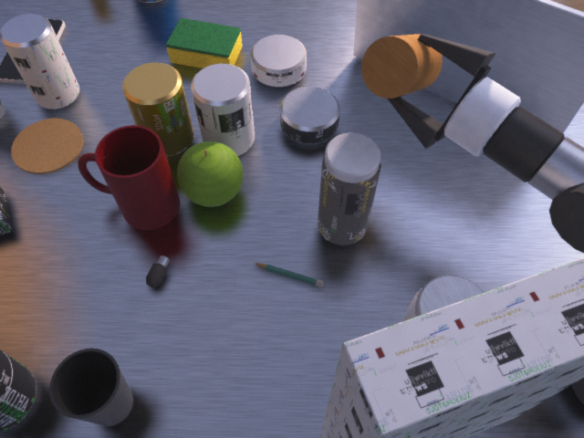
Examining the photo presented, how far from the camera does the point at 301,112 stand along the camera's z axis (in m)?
0.750

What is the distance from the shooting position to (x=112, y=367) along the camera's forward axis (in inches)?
21.25

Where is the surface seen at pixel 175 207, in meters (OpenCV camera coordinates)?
(-0.150, -0.015, 0.695)

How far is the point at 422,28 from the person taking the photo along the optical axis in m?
0.728

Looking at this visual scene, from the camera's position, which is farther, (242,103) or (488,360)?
(242,103)

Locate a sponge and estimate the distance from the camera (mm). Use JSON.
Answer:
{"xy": [203, 44], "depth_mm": 820}

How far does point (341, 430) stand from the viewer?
413 mm

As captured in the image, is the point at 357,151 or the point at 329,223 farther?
the point at 329,223

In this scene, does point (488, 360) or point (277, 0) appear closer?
point (488, 360)

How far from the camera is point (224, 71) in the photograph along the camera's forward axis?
0.687m

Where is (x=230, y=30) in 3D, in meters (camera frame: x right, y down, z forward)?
(-0.095, -0.292, 0.836)

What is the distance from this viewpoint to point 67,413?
0.490m

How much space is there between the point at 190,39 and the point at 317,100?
8.98 inches

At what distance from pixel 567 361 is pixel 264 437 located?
0.348 m

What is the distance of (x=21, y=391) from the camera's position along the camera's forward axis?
54.9 cm

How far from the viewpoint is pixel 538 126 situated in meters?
0.518

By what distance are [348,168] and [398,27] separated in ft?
0.991

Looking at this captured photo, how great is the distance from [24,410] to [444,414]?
1.494ft
